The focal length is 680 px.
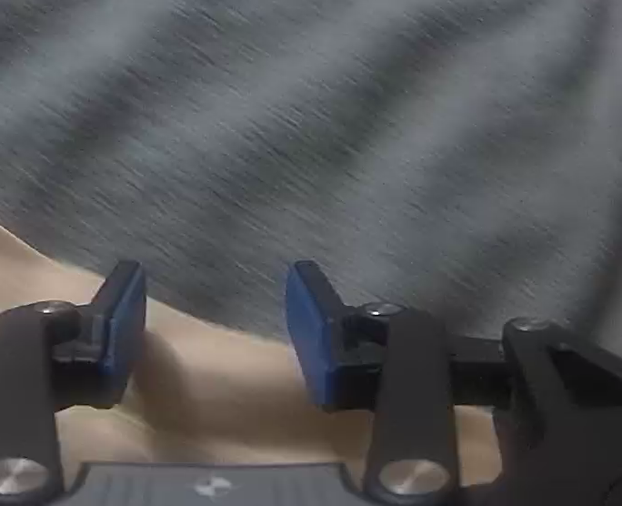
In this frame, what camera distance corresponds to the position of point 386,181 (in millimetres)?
196

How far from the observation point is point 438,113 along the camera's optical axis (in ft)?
0.70

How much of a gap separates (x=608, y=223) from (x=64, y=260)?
16.8cm

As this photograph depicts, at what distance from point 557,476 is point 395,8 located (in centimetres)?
20.4

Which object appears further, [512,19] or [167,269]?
[512,19]

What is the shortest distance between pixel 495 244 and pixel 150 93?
111mm

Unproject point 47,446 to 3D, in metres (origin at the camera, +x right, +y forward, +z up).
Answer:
(-0.026, 0.064, -0.020)

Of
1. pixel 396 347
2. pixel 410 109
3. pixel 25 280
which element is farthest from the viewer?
pixel 410 109

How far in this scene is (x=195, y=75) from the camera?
19.8 cm

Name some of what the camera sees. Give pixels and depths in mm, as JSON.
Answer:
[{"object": "grey-blue bedcover", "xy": [200, 68], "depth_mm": 200}]

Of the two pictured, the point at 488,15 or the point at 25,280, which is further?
the point at 488,15

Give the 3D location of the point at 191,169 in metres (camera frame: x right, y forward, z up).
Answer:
(-0.033, 0.182, 0.023)

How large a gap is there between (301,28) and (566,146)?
100 mm

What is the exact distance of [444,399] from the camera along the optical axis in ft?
0.26

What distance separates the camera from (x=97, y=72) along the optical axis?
0.19 m

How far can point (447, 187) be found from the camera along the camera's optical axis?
20.1 cm

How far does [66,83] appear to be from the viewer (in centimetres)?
18.5

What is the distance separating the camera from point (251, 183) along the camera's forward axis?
0.607 ft
